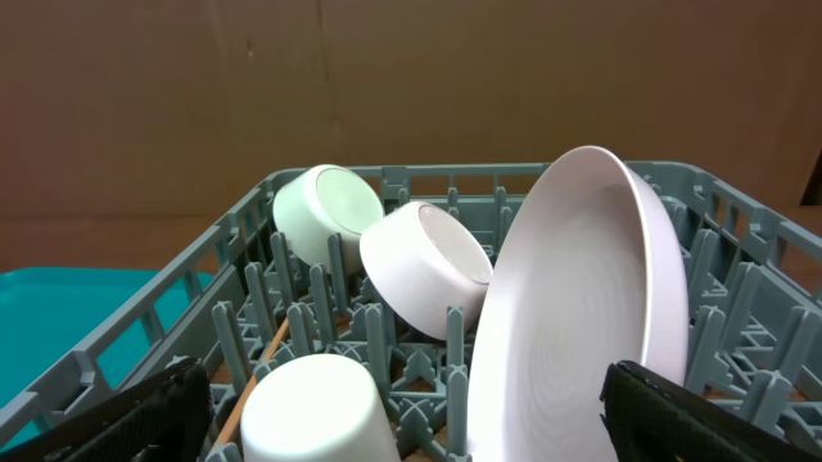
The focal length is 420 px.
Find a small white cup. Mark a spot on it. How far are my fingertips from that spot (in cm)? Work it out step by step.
Where the fingertips would meet: pixel (406, 382), depth ≈ 9.5 cm
Small white cup: pixel (315, 421), depth ≈ 15.5 cm
Forward = object depth - fingertip depth = 15.5 - 9.5 = 6.0 cm
Right of the fingertips ≈ -3.4 cm
Down from the fingertips ≈ 3.7 cm
Straight-line distance = √(forward² + right² + down²) = √(6.0² + (-3.4)² + 3.7²) = 7.8 cm
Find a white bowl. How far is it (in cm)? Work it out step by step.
Location: (427, 263)
Opposite edges: (387, 217), (473, 323)
Size in the image = √((473 - 387)² + (323 - 217)²) = 136 px
Physical size ≈ 10.1 cm
Distance from the camera = focal length × physical size / size in the image = 420 × 10.1 / 136 = 31.2 cm
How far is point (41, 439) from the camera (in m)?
0.059
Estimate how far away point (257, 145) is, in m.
0.601
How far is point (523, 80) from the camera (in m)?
0.535
